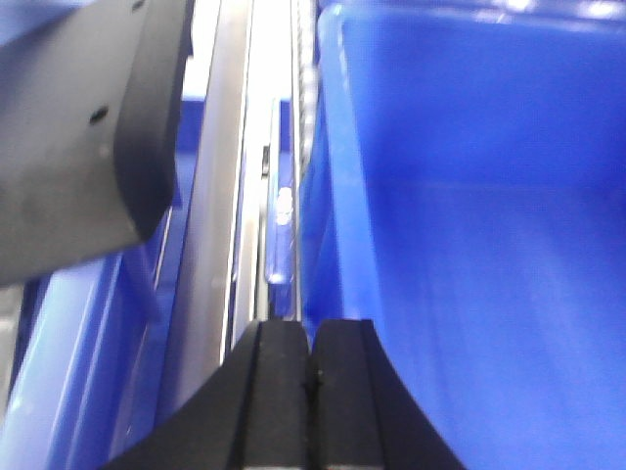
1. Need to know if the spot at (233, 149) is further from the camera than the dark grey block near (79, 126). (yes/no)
Yes.
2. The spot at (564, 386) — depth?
33.8 centimetres.
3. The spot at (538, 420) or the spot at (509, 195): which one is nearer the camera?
The spot at (538, 420).
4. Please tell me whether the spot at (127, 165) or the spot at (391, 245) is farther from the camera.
The spot at (391, 245).
